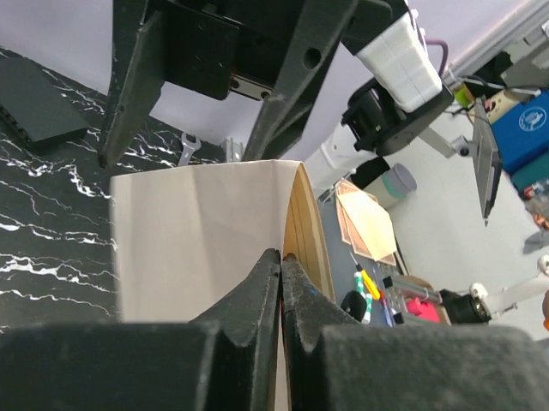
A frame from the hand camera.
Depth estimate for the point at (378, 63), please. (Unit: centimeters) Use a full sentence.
In camera coordinates, the point at (378, 63) has a depth of 37.6 centimeters.
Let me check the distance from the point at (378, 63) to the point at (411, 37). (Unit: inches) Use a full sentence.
From the point at (378, 63) to the point at (411, 37) it is 1.5 inches.
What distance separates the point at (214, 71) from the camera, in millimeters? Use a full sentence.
Relative to the camera, the point at (214, 71) sits at a depth of 216 millimeters.
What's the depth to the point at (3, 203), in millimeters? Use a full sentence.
From the lens, the point at (3, 203) is about 512 millimeters away.
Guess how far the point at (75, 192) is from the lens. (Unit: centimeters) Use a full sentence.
The point at (75, 192) appears at a camera distance of 58.9 centimeters.
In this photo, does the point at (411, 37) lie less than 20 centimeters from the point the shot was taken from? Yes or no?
No.
